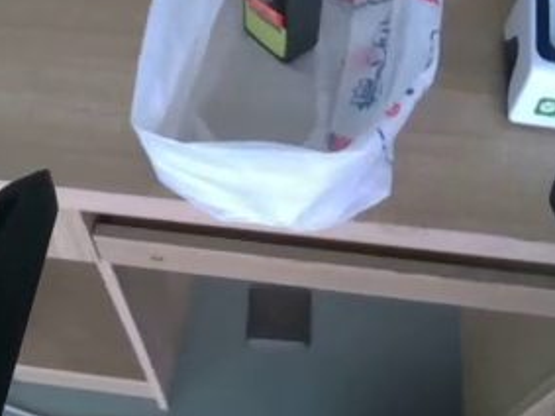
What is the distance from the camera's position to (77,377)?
3.223ft

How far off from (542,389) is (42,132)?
0.630 m

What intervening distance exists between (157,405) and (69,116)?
710mm

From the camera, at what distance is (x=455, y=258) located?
1.841 ft

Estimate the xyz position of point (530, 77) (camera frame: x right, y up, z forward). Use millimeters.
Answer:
(185, 96, 480)

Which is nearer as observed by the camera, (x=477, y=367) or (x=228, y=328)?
(x=477, y=367)

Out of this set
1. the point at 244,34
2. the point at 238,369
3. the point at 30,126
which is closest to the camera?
the point at 30,126

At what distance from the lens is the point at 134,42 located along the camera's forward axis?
21.28 inches

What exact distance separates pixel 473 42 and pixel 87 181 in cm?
34.9

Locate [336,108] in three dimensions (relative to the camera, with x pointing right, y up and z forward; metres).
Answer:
(0.045, 0.078, 0.506)

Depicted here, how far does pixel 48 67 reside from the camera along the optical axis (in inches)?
20.35

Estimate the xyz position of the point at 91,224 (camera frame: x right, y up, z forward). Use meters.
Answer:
(-0.161, -0.014, 0.542)

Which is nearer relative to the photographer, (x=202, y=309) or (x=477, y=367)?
(x=477, y=367)

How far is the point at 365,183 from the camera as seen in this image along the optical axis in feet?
1.343

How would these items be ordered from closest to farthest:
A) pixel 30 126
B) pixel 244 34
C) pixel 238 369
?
1. pixel 30 126
2. pixel 244 34
3. pixel 238 369

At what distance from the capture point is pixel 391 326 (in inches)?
46.03

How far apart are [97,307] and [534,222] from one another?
2.422ft

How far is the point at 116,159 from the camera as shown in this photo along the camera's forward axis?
47.0 centimetres

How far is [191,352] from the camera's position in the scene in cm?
112.2

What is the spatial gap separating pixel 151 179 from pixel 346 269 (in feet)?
0.628

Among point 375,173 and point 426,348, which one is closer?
point 375,173

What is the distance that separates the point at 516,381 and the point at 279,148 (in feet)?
2.066

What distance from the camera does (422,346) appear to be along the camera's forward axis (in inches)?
45.34
